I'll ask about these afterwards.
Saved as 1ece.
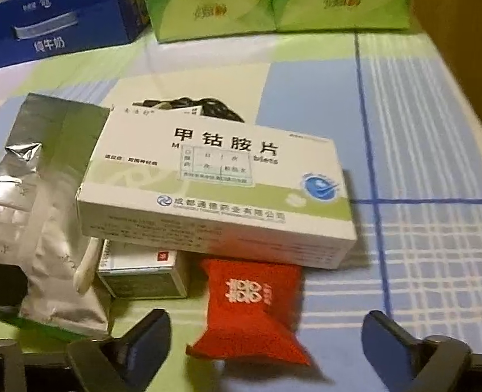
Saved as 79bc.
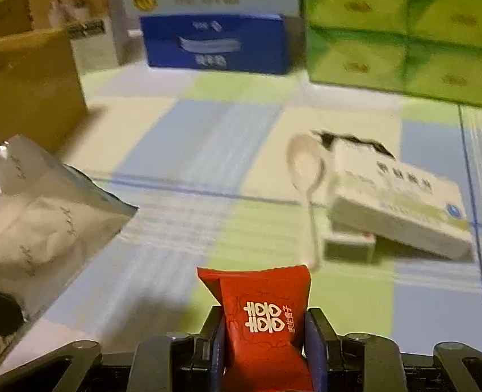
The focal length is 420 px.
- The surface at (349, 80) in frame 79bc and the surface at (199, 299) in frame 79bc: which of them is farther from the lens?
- The surface at (349, 80) in frame 79bc
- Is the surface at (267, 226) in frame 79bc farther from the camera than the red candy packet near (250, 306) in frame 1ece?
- Yep
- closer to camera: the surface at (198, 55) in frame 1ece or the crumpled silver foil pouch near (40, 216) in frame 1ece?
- The crumpled silver foil pouch near (40, 216) in frame 1ece
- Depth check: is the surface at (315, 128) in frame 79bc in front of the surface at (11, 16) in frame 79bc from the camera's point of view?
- Yep
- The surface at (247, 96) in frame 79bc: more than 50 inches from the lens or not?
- Nope
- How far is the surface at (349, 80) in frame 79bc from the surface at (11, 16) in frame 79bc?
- 50.8 inches
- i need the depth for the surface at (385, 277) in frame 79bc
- 12.2 inches
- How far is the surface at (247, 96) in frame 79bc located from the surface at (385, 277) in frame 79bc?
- 12.9 inches
